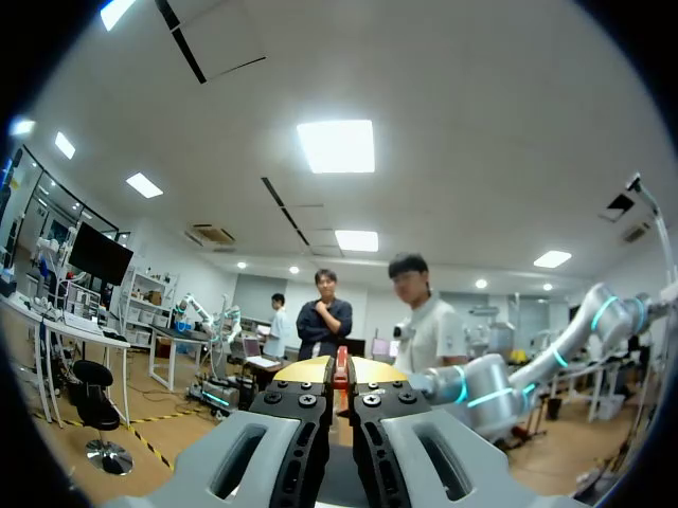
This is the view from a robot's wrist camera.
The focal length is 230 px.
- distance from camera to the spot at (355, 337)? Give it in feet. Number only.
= 16.2
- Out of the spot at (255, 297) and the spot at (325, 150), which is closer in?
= spot at (325, 150)
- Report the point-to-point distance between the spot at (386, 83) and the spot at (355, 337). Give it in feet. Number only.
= 15.8
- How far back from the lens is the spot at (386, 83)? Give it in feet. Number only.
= 3.6
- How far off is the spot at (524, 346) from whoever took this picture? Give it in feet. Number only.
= 12.8
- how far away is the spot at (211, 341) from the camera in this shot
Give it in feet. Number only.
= 7.5
